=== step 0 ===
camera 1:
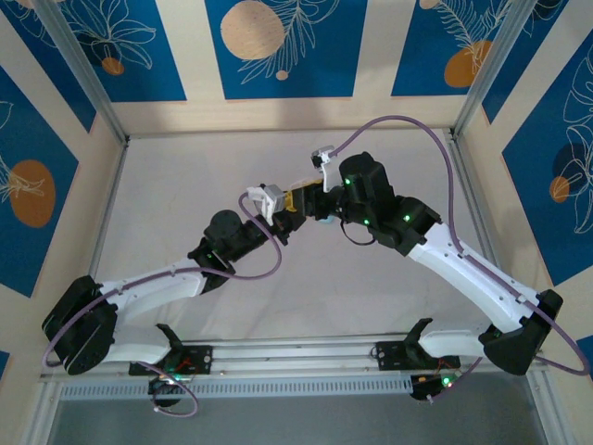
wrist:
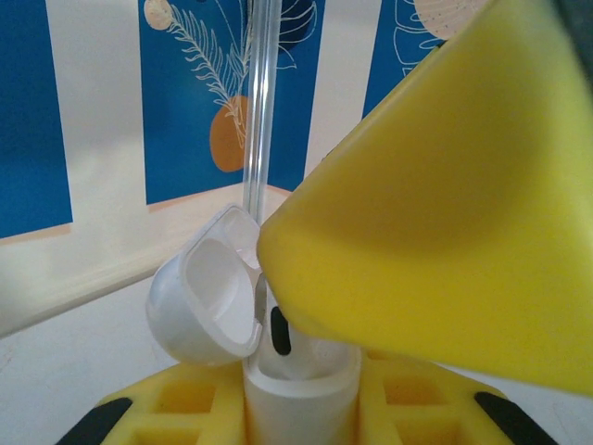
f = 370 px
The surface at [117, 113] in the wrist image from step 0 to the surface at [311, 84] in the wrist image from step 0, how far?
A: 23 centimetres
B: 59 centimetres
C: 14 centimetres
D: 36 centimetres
D: 36 centimetres
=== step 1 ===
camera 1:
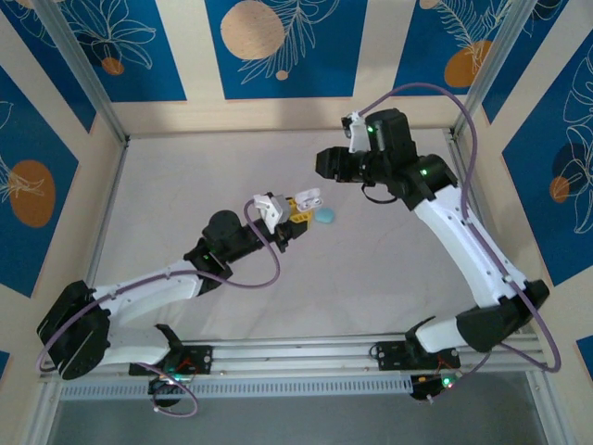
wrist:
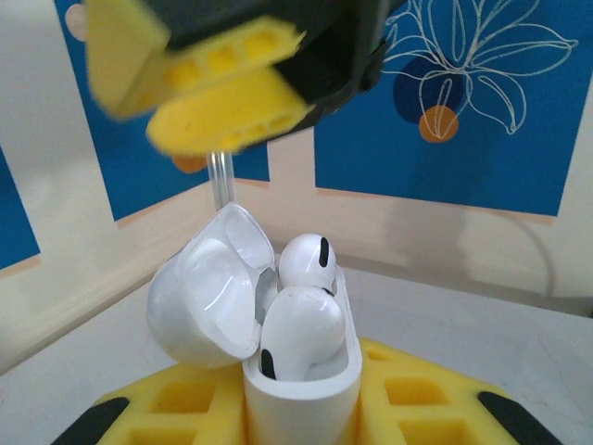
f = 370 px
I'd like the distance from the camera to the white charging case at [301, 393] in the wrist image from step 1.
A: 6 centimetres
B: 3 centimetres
A: 6 centimetres
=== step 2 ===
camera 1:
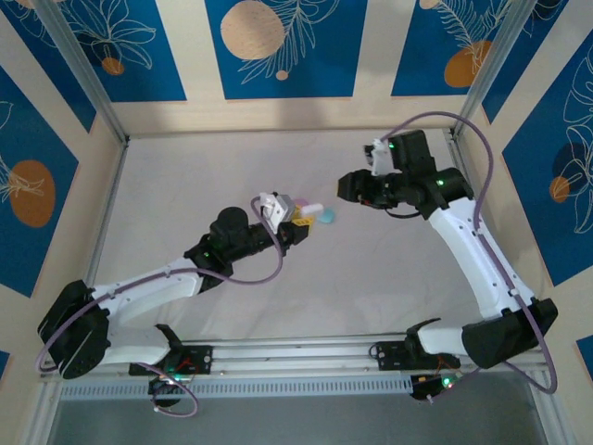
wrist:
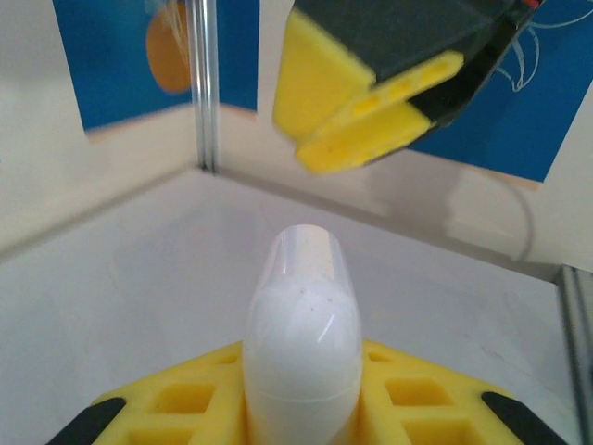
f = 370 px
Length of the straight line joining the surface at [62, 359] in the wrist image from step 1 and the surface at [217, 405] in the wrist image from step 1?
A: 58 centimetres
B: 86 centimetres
A: 58 centimetres
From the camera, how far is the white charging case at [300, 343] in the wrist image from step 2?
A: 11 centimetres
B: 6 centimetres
B: 6 centimetres
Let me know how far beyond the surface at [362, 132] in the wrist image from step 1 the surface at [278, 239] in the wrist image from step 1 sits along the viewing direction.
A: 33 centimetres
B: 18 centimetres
B: 18 centimetres
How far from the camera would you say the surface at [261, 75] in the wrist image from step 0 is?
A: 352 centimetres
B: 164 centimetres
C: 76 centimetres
C: 76 centimetres
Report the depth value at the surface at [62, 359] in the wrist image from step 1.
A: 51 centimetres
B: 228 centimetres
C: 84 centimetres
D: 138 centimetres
A: 51 centimetres
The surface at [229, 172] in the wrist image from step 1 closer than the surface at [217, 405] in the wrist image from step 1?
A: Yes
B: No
B: No
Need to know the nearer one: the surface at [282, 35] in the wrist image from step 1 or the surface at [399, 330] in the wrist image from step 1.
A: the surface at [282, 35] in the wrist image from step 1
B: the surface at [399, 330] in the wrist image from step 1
A: the surface at [282, 35] in the wrist image from step 1
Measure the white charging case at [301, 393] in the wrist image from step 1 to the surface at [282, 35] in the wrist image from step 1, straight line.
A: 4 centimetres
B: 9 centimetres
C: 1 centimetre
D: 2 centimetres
B: 9 centimetres
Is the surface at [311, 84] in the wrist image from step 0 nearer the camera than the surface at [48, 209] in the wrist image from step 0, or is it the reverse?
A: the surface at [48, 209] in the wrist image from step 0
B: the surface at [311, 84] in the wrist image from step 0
A: the surface at [48, 209] in the wrist image from step 0
